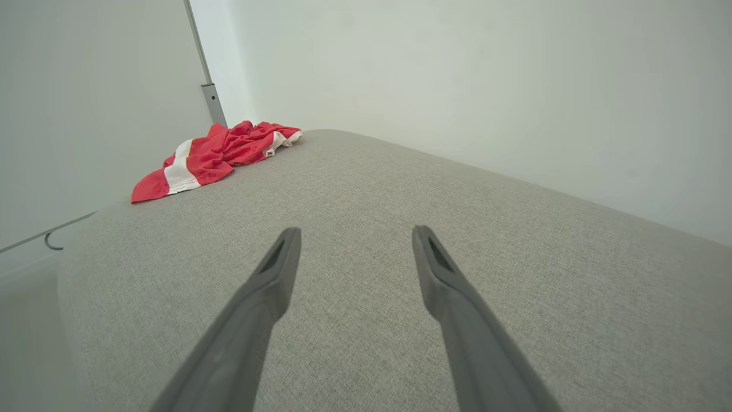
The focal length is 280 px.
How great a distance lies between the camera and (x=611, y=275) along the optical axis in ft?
0.702

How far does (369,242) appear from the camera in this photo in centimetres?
26.0

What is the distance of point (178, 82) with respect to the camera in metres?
0.856

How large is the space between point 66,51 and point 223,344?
1.049 metres

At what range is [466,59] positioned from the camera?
494mm

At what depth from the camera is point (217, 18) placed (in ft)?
2.989

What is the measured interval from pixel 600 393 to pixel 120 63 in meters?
1.144

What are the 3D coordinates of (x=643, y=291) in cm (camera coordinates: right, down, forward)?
(20.5, 4.9, 20.1)

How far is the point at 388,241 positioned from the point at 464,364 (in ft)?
0.637

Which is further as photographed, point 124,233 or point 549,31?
point 549,31

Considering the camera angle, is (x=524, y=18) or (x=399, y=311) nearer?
(x=399, y=311)

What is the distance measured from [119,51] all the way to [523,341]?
110.5cm

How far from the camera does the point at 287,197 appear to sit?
335 millimetres

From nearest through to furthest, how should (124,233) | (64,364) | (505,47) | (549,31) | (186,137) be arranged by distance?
(64,364) → (124,233) → (549,31) → (505,47) → (186,137)

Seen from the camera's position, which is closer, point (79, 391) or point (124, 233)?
point (79, 391)

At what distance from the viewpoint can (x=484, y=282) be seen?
21.4 cm

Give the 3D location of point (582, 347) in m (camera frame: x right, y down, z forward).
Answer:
(0.134, 0.076, 0.170)

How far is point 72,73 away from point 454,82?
3.116 ft

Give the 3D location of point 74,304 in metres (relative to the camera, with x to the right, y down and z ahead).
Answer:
(-0.281, 0.076, 0.256)

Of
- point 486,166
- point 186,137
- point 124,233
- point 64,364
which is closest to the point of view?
point 64,364

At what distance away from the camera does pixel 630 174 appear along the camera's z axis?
1.334 feet

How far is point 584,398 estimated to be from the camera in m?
0.148

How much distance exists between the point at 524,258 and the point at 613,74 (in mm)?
345
